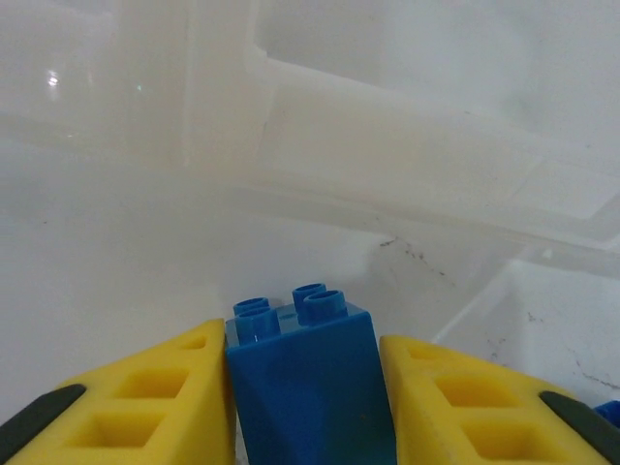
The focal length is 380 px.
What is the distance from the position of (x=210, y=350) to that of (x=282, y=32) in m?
0.094

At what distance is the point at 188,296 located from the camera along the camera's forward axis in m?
0.106

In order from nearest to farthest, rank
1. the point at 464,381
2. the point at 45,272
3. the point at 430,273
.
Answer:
the point at 464,381 → the point at 45,272 → the point at 430,273

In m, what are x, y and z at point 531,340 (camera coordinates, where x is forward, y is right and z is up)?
(0.130, 0.077, -0.038)

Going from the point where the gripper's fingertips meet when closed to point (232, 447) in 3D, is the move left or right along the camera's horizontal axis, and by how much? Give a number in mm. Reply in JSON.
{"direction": "left", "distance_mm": 18}

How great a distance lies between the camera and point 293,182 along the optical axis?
115 mm

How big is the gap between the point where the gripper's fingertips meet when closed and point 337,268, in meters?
0.029

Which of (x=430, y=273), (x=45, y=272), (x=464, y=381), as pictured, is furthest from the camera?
(x=430, y=273)

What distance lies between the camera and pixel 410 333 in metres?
0.120

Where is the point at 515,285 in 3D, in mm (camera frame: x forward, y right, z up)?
(130, 72, -19)

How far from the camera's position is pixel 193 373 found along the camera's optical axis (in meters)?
0.070

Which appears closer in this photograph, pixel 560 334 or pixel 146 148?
pixel 146 148

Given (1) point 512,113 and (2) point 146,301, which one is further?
(1) point 512,113

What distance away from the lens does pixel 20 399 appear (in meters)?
0.096

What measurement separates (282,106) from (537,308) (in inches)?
4.35

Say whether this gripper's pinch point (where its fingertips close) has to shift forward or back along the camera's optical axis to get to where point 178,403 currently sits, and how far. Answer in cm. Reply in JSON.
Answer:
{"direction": "back", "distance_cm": 3.5}

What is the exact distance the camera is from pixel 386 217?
0.121 metres

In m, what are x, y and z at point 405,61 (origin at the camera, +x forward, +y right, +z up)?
(0.124, 0.032, 0.056)

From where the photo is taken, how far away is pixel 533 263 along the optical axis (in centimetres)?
13.2

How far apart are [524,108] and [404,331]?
88 mm

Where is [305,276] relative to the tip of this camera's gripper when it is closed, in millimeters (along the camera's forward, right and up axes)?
(19, -2, 16)

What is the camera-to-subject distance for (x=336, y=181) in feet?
0.388

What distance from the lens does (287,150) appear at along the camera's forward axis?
0.115 m

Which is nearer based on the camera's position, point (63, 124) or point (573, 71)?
point (63, 124)

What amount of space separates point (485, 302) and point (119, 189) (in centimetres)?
12.0

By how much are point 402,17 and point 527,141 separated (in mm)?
61
